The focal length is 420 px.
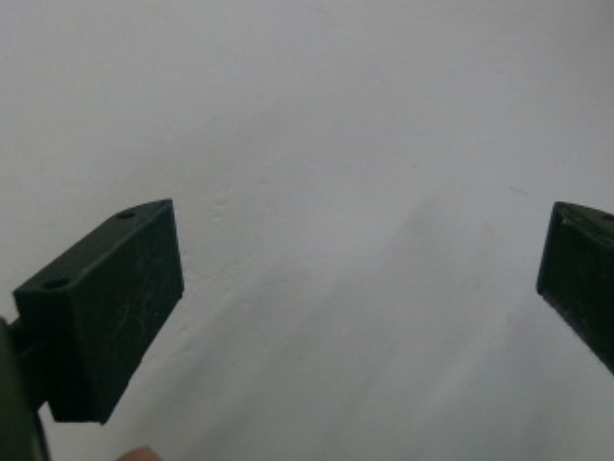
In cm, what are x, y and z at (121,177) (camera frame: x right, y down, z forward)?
(-6.5, -1.8, 15.0)

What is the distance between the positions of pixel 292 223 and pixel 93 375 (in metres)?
0.085

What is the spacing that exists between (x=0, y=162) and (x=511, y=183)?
0.604 ft

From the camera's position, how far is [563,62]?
178mm

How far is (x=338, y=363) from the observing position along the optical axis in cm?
12.7

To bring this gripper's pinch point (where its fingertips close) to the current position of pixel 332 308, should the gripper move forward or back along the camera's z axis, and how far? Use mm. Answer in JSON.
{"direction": "forward", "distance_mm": 27}

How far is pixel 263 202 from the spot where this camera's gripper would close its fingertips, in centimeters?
4.9

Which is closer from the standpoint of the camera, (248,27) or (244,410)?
(244,410)

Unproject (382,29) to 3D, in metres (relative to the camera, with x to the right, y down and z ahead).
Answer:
(0.034, -0.089, 0.183)

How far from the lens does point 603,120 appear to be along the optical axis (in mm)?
167

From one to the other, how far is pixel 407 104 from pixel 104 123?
117 millimetres

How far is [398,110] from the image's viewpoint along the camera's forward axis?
0.166 metres

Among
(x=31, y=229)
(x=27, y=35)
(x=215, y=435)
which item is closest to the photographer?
(x=215, y=435)

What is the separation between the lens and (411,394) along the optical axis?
0.124m

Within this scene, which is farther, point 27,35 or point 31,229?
point 27,35

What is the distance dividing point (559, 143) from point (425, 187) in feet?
0.204

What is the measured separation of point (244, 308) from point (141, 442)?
0.046 meters

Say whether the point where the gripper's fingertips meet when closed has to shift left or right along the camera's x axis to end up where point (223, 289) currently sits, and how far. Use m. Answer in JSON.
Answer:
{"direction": "left", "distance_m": 0.038}

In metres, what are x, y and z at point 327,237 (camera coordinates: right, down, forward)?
(0.007, 0.002, 0.143)

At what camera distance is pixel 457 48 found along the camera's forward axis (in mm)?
179

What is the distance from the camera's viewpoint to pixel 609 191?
0.153 meters

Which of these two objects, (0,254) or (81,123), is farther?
(81,123)

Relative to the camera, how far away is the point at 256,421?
4.77 inches

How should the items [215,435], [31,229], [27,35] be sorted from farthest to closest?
[27,35] > [31,229] > [215,435]

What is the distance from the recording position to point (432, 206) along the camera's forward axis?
0.489 feet

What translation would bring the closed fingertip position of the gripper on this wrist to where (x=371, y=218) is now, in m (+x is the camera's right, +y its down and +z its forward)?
(0.011, 0.000, 0.039)
